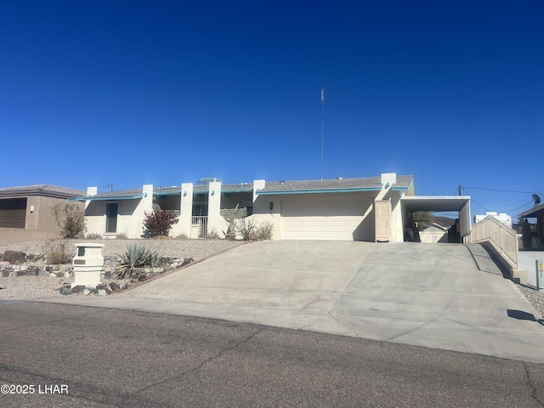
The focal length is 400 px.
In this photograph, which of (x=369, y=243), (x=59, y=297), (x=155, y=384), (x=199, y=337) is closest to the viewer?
(x=155, y=384)

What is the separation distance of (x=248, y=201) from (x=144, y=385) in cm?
2042

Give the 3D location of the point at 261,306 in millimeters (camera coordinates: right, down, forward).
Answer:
(-271, 2614, 10266)

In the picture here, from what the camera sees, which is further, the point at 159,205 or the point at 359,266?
the point at 159,205

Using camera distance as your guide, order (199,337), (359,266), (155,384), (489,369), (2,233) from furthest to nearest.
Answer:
1. (2,233)
2. (359,266)
3. (199,337)
4. (489,369)
5. (155,384)

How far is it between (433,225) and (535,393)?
46.8m

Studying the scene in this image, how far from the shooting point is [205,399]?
13.9 feet

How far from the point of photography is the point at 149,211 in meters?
25.5

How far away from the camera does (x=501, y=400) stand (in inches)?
172

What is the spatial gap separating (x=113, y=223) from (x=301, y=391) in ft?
81.7

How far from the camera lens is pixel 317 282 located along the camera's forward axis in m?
12.5

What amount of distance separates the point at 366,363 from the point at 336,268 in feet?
28.6

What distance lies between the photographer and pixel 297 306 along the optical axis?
10.1 metres

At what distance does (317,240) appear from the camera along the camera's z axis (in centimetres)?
2116

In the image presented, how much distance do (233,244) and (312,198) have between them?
5.51m

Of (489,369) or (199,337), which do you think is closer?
(489,369)

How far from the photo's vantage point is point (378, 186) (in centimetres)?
2066

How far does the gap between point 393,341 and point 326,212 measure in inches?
609

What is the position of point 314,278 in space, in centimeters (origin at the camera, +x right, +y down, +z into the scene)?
(138, 240, 1297)

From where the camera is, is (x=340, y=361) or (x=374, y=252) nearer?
(x=340, y=361)

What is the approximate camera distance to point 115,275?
1493 cm

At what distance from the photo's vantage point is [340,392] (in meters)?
4.50

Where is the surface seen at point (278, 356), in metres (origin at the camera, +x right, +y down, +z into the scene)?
(0.09, 2.21, 5.84)
